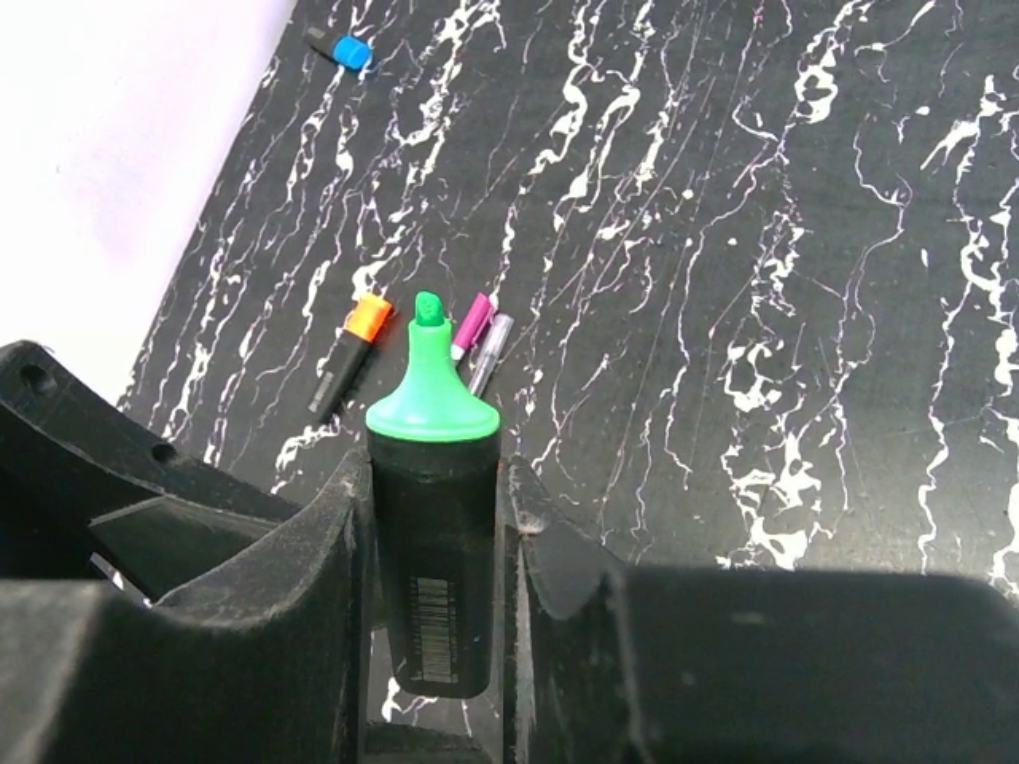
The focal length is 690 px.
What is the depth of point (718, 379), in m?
0.399
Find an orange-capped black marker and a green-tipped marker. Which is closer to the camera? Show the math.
Orange-capped black marker: pixel (371, 311), depth ≈ 52.7 cm
Green-tipped marker: pixel (433, 428), depth ≈ 13.1 cm
Comparison: 13.1 < 52.7
Answer: green-tipped marker
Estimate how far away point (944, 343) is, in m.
0.350
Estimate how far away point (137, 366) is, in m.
0.676
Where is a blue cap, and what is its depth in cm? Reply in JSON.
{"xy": [349, 51], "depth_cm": 66.1}
